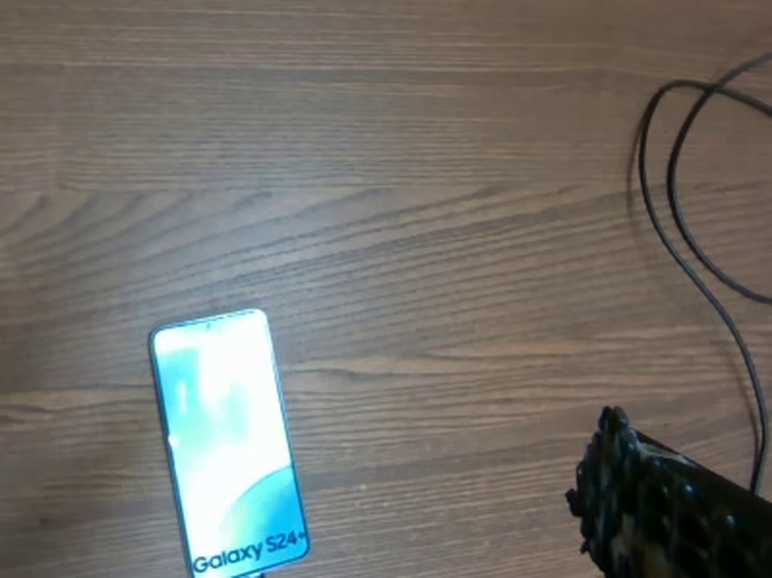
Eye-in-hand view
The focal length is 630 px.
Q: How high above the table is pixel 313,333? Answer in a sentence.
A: Its height is 0.0 centimeters.
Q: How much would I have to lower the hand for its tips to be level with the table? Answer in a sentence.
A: The drop is 32.0 centimeters.
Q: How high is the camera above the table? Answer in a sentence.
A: It's 41.7 centimeters up.
